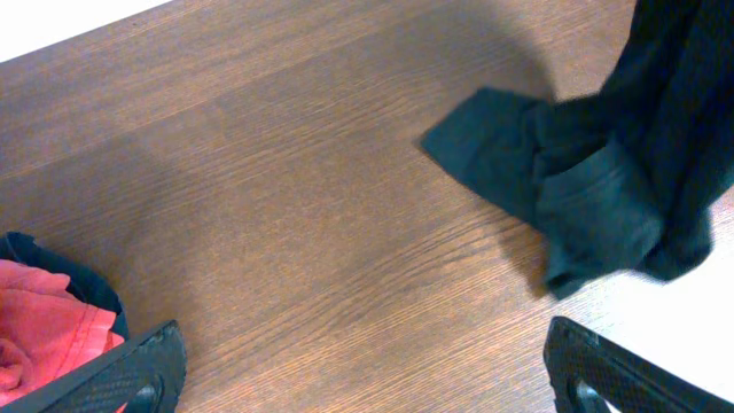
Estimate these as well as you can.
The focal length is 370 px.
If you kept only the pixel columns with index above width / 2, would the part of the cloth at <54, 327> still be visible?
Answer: no
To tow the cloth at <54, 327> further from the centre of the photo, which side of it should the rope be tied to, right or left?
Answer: left
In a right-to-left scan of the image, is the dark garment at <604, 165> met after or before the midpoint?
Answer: before
